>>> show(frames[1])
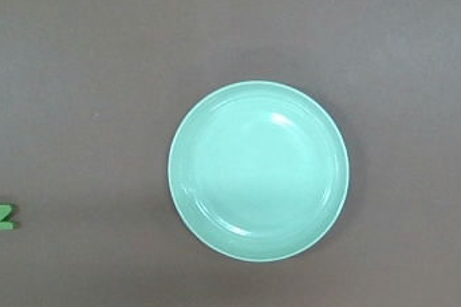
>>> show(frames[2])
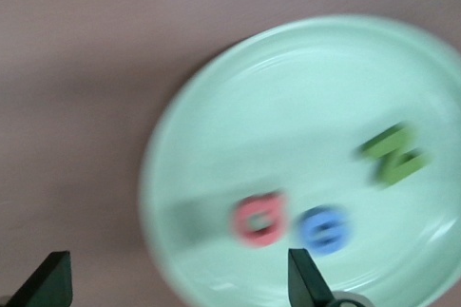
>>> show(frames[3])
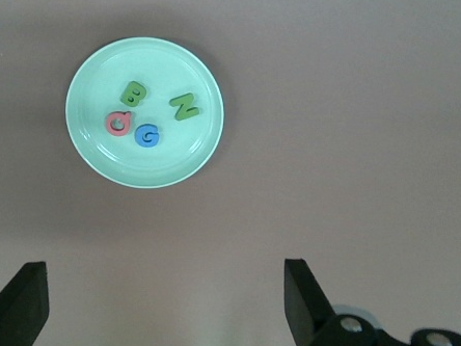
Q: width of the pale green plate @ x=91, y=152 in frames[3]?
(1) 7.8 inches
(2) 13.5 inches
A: (1) 7.8 inches
